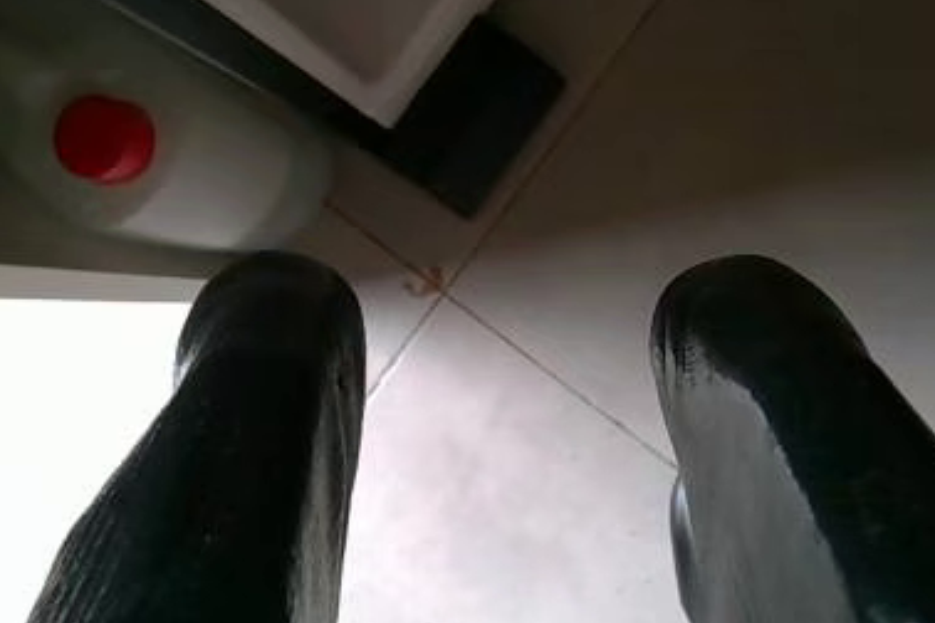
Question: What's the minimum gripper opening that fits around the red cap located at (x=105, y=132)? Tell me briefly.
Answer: About 44 mm, judging by the image.

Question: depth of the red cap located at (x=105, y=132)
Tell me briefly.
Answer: Depth: 453 mm.

